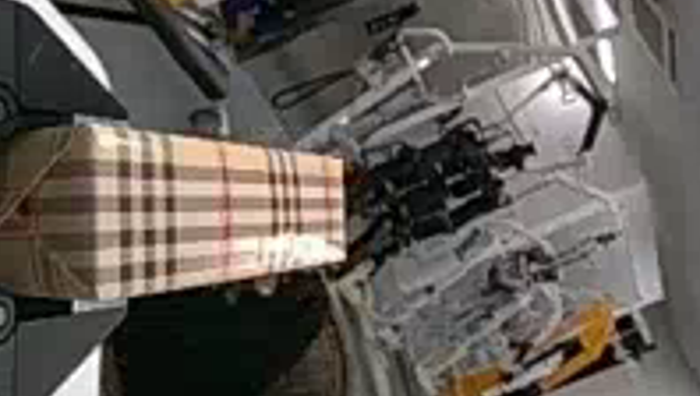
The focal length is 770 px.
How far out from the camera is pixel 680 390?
875.2 cm

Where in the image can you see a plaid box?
(217, 213)

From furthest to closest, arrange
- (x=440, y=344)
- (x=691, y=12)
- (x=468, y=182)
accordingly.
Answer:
(x=440, y=344) → (x=691, y=12) → (x=468, y=182)

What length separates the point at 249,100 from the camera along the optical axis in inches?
179.82

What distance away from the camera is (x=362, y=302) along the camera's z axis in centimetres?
477.2

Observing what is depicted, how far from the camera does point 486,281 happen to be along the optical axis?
4.197 metres

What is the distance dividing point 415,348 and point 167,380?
419.0cm

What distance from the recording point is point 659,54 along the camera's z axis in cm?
545.9

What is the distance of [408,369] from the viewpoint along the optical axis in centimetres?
547.5

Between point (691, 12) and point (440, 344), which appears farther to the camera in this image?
point (440, 344)

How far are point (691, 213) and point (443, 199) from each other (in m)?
4.028

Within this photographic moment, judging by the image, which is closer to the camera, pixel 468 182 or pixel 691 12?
pixel 468 182

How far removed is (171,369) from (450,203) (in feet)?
6.982

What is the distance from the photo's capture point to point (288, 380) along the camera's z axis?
1.582 m

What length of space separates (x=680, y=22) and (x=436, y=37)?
7.094ft

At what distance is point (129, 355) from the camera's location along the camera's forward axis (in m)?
1.415

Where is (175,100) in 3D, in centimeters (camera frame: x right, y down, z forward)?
(-78.3, -44.1, 360.9)

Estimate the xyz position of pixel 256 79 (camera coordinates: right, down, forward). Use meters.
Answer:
(-0.582, -0.755, 5.016)
